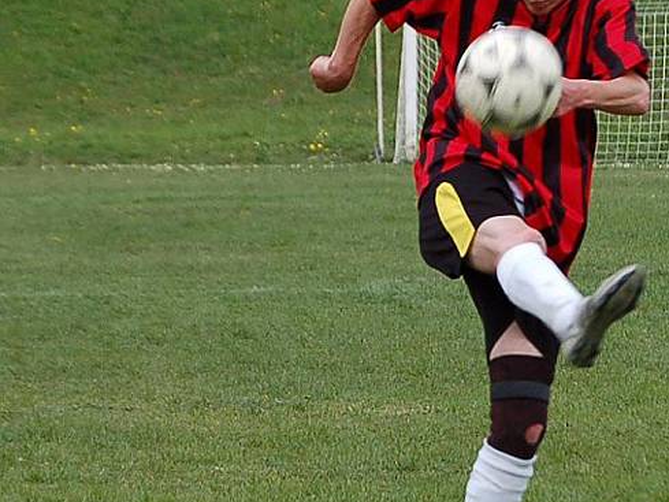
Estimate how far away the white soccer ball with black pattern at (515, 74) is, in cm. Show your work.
Edge pixels: (508, 25), (509, 138)
Real size ≈ 24.9 cm
Size in pixels = √((509 − 508)² + (138 − 25)²) = 113 px
Focal length ≈ 3480 px
Depth = focal length × real size / size in pixels = 3480 × 24.9 / 113 = 766.8 cm
